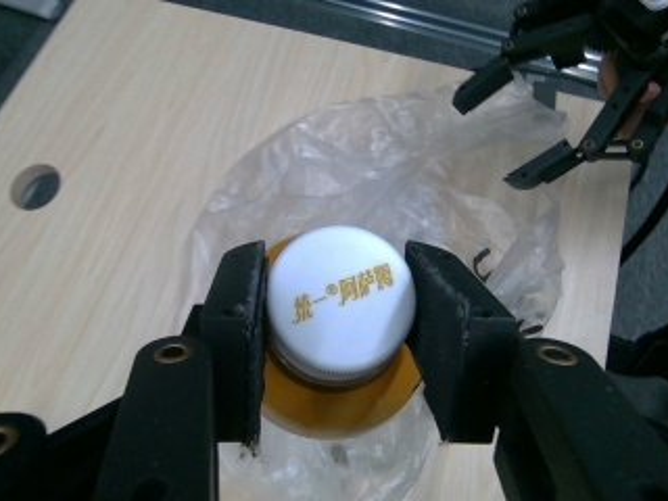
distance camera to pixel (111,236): 38.9 cm
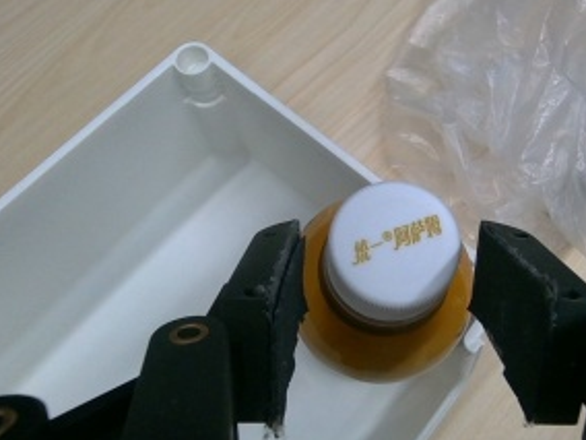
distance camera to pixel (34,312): 26.5 cm
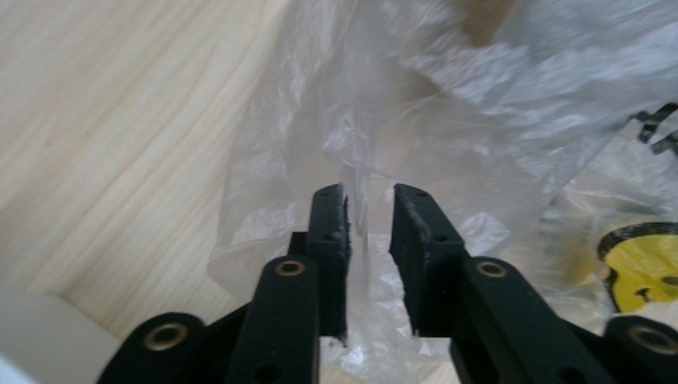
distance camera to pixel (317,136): 20.5 cm
